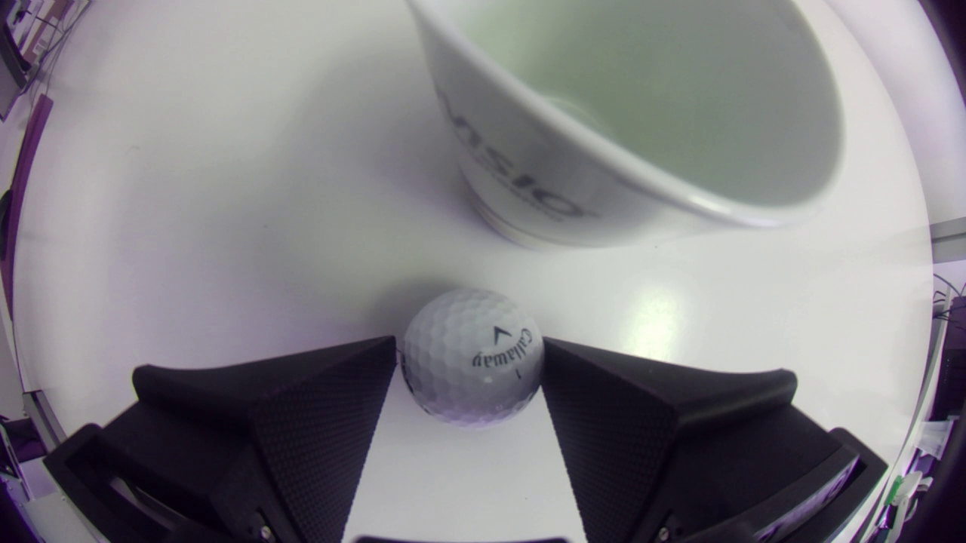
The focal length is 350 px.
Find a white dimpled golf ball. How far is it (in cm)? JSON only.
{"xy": [471, 340], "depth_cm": 9.8}
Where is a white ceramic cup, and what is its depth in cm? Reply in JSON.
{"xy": [642, 111], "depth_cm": 10.0}
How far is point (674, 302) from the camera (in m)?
0.12
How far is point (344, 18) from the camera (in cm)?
13.8
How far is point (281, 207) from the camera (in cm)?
12.8
